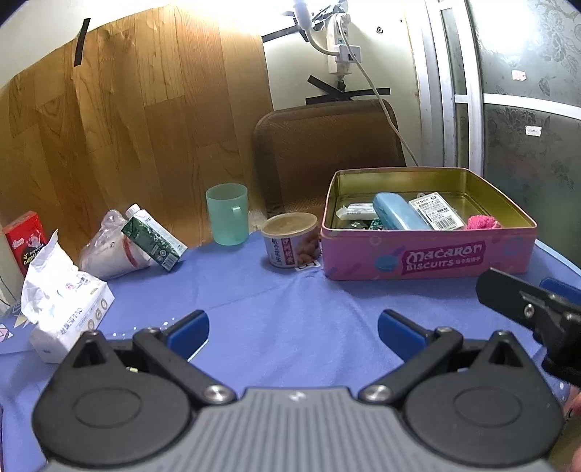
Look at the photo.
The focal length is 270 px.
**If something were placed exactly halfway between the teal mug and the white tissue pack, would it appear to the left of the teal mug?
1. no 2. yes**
2

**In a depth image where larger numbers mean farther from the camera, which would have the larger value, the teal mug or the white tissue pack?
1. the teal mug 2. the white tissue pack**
1

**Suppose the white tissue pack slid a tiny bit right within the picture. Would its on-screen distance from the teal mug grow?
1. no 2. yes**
1

